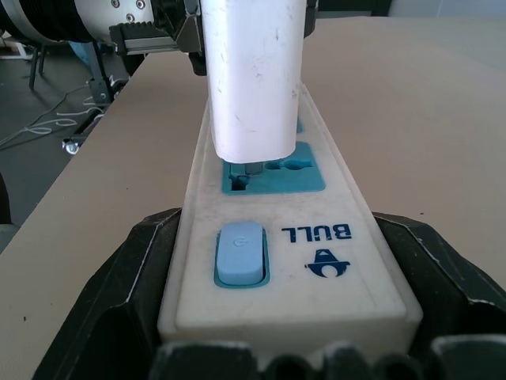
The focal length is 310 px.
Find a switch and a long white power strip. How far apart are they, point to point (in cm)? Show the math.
Switch: pixel (239, 260), depth ≈ 7.1 cm
Long white power strip: pixel (317, 304), depth ≈ 6.5 cm
Offset across the image ≈ 1.8 cm
Depth offset = 7.1 − 6.5 = 0.6 cm
Straight-line distance = √(offset across the image² + depth offset²) = √(1.8² + 0.6²) = 1.9 cm
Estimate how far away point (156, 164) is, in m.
0.18
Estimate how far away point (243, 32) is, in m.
0.07
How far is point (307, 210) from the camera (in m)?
0.09
